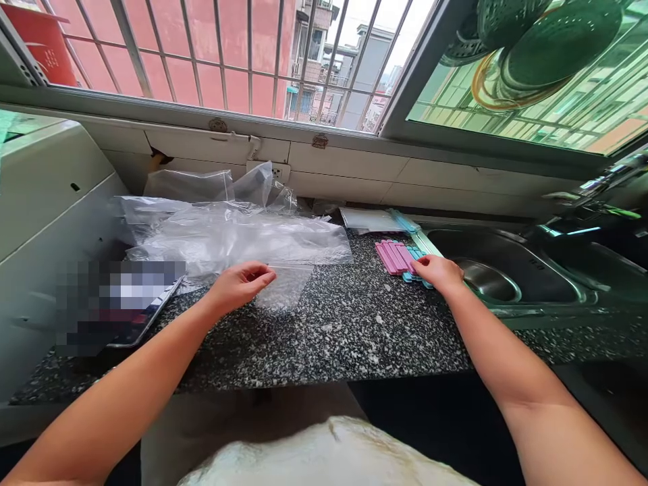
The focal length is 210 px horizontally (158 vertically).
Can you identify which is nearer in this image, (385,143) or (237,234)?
(237,234)

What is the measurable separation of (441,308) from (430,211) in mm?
559

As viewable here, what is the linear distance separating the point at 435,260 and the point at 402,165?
406mm

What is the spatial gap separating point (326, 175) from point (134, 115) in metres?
0.48

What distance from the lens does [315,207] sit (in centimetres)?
65.0

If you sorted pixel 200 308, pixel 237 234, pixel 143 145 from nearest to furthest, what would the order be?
pixel 200 308 → pixel 237 234 → pixel 143 145

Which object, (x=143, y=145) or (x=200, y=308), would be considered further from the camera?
(x=143, y=145)

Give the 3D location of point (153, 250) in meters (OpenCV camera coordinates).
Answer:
(-0.320, 0.019, 0.372)

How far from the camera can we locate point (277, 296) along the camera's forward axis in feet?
1.23

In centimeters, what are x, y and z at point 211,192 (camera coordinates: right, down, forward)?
(-28.8, -17.3, 52.2)

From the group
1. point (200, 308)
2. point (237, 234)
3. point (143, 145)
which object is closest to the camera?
point (200, 308)

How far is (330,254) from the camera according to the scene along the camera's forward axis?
0.48m

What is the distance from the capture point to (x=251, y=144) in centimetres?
51.1

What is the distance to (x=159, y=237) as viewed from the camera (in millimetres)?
400

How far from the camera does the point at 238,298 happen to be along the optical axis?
26.7 cm

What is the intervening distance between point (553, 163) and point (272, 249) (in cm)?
94.1

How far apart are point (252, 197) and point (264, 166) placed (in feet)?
0.49

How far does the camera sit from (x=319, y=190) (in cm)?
68.4

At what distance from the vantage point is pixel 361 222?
59.4cm

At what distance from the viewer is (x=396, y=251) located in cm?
53.1

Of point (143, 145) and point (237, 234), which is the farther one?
point (143, 145)

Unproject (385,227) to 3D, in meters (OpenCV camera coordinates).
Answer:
(0.166, -0.056, 0.598)

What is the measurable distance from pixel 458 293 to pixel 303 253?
298 mm
